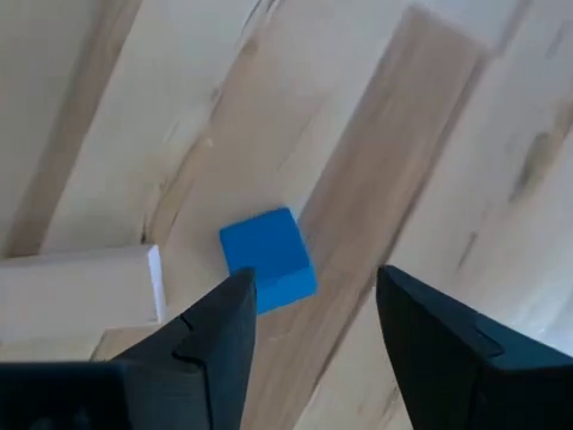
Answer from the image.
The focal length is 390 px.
How long would a straight line from the plain tan block at 74,296 to the spot at 395,232 be? Answer in mm. Leave out the unit. 140
what is distance of the plain tan block at 74,296 to the camera
Answer in mm. Leave out the unit. 157
Estimate depth: the spot at 55,128. Answer in mm. Leave out the unit. 152
Estimate how far from the lens the spot at 387,78 is. Answer in mm. Leave out the unit. 158
Quick check: how far is the spot at 322,87 from the spot at 387,78? Answer in mm. Leave out the unit. 27
Along the viewing direction, how far away is the spot at 263,135? Answer in mm. Leave out the unit. 159
How far away does the spot at 322,87 sit from the point where this was shot? Answer in mm. Leave out the unit. 157
Not the pixel distance, the real one: how far is the spot at 263,135 from the spot at 55,128? Answer in mm. Leave out the unit. 83
